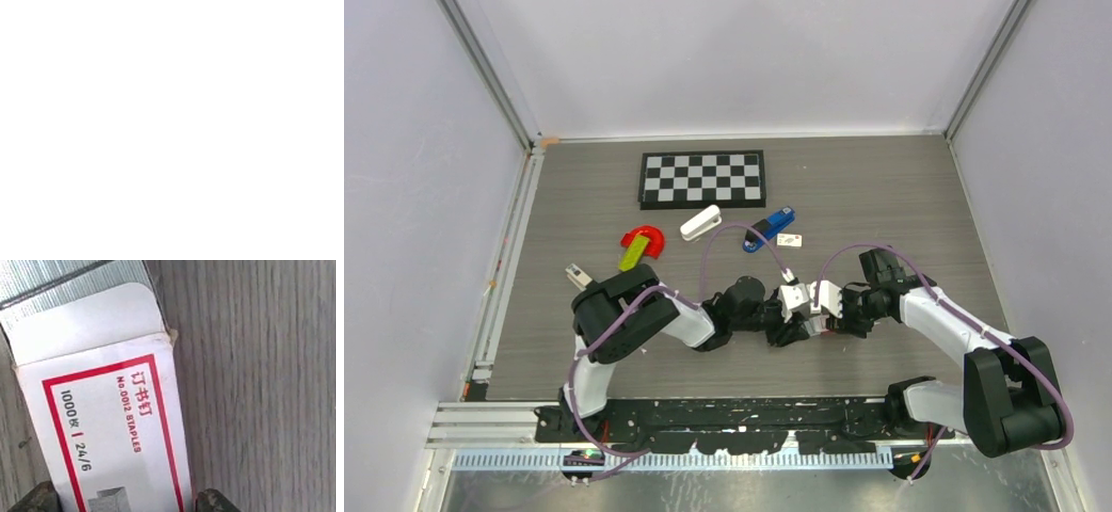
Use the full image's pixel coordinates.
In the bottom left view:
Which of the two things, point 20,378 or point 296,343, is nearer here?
point 20,378

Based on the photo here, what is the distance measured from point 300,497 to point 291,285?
0.062 meters

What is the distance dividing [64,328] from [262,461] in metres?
0.072

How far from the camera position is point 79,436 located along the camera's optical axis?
123mm

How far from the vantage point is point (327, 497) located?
0.164 meters

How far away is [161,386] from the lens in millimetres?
122

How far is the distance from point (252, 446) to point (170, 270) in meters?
0.054

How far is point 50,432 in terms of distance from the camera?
12.3 centimetres

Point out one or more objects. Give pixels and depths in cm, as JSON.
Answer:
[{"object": "box sleeve", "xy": [116, 446], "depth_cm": 12.5}]

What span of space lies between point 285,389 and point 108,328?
0.190 feet

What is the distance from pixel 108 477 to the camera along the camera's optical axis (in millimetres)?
127

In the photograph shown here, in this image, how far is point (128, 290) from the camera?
121mm

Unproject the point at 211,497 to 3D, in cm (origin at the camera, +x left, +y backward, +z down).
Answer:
(-1.0, -12.3, 2.6)

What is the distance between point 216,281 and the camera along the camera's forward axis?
142mm

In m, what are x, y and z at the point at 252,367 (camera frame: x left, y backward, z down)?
(-0.023, -0.150, -0.005)

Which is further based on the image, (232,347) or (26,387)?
(232,347)

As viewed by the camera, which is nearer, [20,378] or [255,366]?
[20,378]

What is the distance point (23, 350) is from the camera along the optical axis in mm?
119
